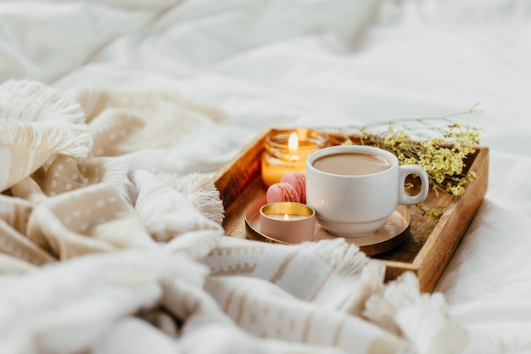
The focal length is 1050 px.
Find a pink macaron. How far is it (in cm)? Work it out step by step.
Position in the image: (282, 193)
Opposite edges: (267, 193), (298, 194)
Apparent span = √((298 - 267)² + (194 - 193)²) = 31 px
Real span ≈ 3.0 cm
Depth = focal length · real span / apparent span = 1050 · 3.0 / 31 = 101.6 cm
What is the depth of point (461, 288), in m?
0.960
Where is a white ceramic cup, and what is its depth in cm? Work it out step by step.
Position in the image: (359, 191)
Opposite edges: (306, 195), (428, 184)
Apparent span = √((428 - 306)² + (195 - 184)²) = 122 px
Real span ≈ 11.3 cm
Depth = focal length · real span / apparent span = 1050 · 11.3 / 122 = 97.3 cm
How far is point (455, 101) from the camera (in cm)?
138.5
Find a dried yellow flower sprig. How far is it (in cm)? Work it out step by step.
Position in the image: (427, 147)
Opposite edges: (356, 128), (466, 157)
Apparent span = √((466 - 356)² + (157 - 128)²) = 114 px
Real span ≈ 12.1 cm
Depth = focal length · real span / apparent span = 1050 · 12.1 / 114 = 111.4 cm
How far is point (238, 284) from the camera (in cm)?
85.3
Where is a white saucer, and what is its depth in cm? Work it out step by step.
Position in the image: (364, 242)
Opposite edges: (245, 225), (408, 235)
Apparent span = √((408 - 245)² + (235 - 225)²) = 163 px
Real span ≈ 15.5 cm
Depth = focal length · real span / apparent span = 1050 · 15.5 / 163 = 99.8 cm
